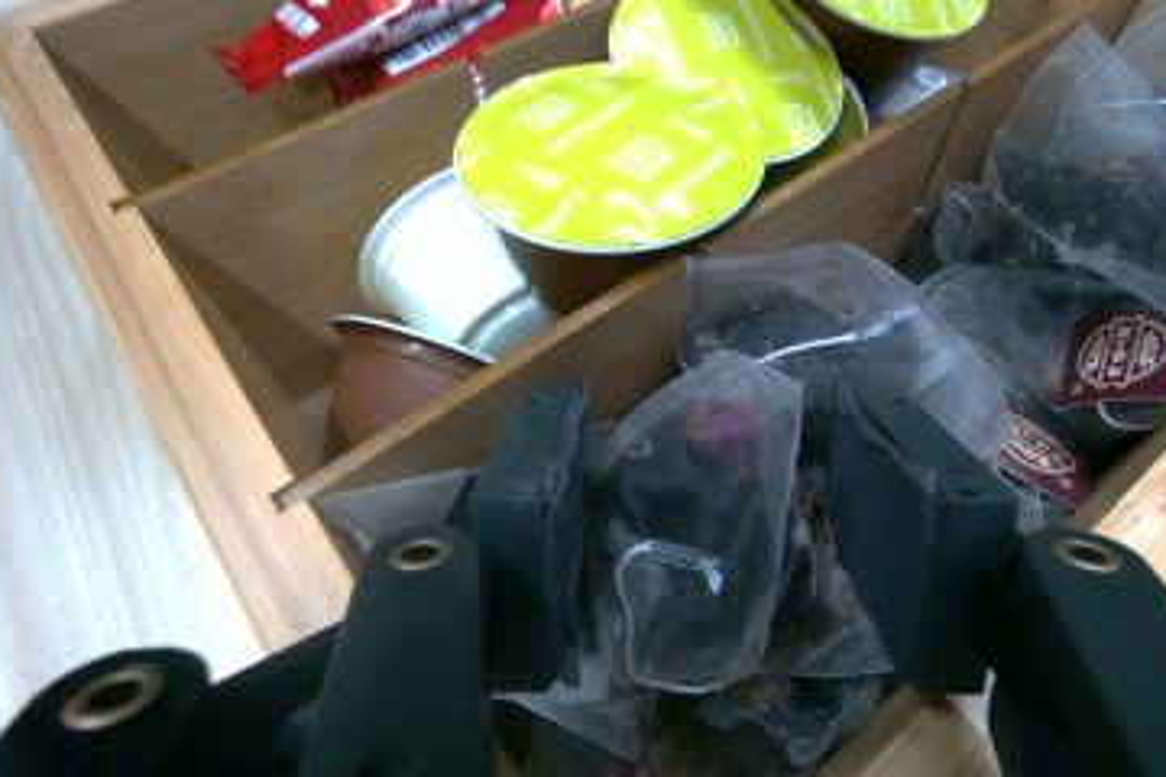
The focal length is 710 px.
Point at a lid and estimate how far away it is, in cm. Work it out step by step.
Location: (607, 153)
Edge pixels: (455, 158), (762, 158)
Size in the image = 762 - 455 = 307 px
True size ≈ 5.2 cm
Depth = focal length × true size / size in the image = 710 × 5.2 / 307 = 12.0 cm
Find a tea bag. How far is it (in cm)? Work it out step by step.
Location: (697, 461)
Edge pixels: (593, 506), (783, 531)
Size in the image = √((783 - 593)² + (531 - 506)²) = 192 px
True size ≈ 2.2 cm
Depth = focal length × true size / size in the image = 710 × 2.2 / 192 = 8.1 cm
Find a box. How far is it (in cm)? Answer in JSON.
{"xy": [221, 189], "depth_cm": 12.7}
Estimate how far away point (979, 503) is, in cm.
6.4
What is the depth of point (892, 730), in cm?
7.1
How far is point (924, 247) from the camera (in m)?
0.165
